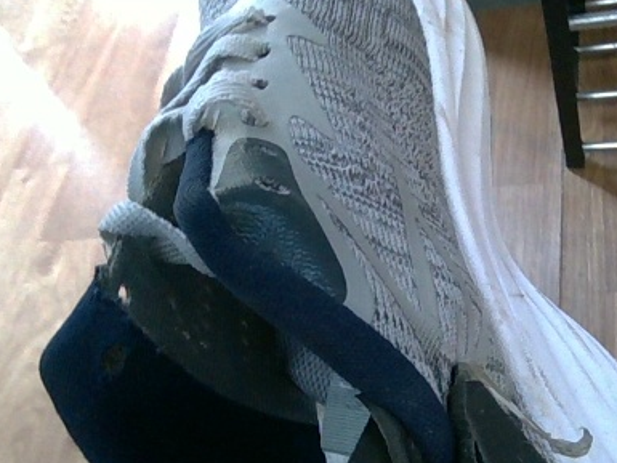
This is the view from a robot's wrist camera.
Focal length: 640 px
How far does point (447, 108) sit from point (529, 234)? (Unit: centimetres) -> 49.1 centimeters.
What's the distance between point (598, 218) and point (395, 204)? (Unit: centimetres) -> 54.5 centimeters.
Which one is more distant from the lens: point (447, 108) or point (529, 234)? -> Point (529, 234).
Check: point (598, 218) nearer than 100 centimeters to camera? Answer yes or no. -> Yes.
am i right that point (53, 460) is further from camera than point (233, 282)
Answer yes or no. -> Yes.
